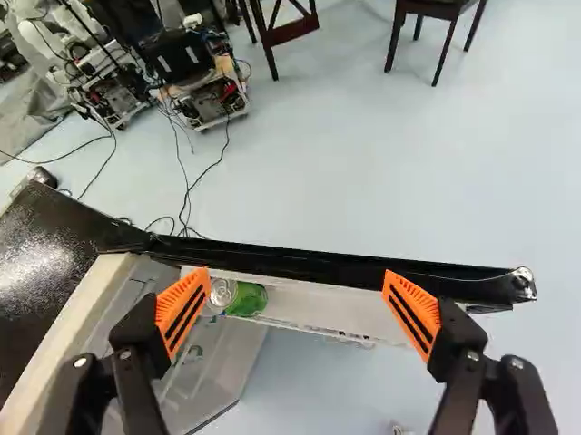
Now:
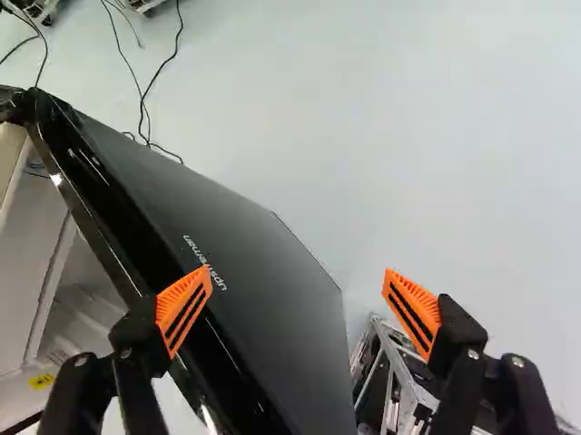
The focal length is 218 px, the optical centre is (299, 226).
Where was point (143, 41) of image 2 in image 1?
[196, 150]
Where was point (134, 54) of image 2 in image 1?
[188, 159]
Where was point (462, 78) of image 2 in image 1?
[455, 188]
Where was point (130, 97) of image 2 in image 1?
[177, 189]
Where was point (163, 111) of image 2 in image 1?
[203, 202]
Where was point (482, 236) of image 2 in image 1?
[500, 335]
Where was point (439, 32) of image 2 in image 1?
[431, 153]
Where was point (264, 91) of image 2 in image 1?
[288, 192]
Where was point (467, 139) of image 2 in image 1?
[467, 238]
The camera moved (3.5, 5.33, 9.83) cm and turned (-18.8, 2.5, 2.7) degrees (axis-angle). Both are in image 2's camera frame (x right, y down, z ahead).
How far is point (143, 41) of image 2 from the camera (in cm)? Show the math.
Same point in image 1: (196, 150)
Lens distortion: too large to triangulate
Estimated depth ≈ 122.7 cm
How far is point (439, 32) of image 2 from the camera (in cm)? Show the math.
Same point in image 1: (431, 153)
Lens distortion: too large to triangulate
Estimated depth ≈ 94.3 cm
